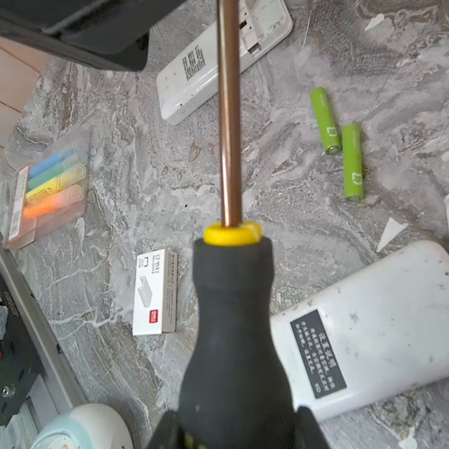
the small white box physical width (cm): 3.3
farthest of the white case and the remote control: remote control
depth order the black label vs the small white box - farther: small white box
